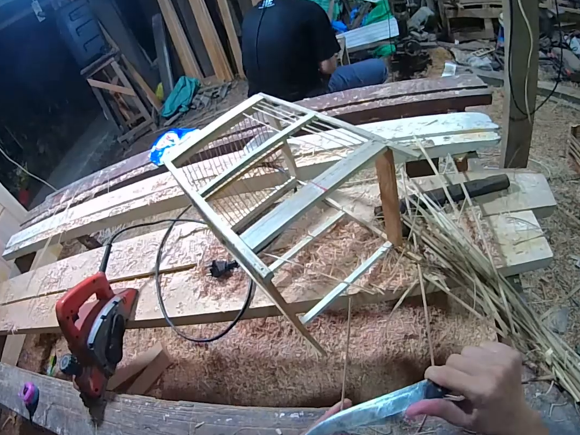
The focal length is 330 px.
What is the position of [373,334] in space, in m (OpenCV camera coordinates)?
(0.237, 0.331, 0.880)

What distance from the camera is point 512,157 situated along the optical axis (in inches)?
40.91

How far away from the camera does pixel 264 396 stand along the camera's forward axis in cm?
81.3

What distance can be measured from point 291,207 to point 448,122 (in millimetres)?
574

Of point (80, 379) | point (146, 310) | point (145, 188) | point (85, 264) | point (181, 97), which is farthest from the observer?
point (181, 97)

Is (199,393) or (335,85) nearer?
(199,393)

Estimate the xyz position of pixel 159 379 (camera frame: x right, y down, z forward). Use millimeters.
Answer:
(-431, 510, 916)

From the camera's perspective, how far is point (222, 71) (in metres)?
2.905

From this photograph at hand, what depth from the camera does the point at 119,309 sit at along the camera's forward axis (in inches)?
23.39

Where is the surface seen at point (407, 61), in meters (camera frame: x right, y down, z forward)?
(0.803, -1.121, 2.052)

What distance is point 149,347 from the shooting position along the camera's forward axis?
40.31 inches

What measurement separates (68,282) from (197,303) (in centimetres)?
51.2

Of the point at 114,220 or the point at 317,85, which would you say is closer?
the point at 114,220

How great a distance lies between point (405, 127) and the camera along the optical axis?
0.760 meters

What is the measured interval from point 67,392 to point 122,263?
0.348 meters

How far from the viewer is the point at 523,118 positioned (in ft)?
3.105

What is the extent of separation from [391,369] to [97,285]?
2.477 feet

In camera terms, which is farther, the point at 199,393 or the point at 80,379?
the point at 199,393

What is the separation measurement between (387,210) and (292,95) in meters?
1.002

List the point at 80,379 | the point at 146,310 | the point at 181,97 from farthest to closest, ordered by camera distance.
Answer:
1. the point at 181,97
2. the point at 146,310
3. the point at 80,379

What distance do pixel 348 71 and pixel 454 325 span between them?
1.239 m

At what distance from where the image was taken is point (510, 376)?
23.3cm

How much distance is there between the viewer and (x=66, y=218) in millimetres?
1037
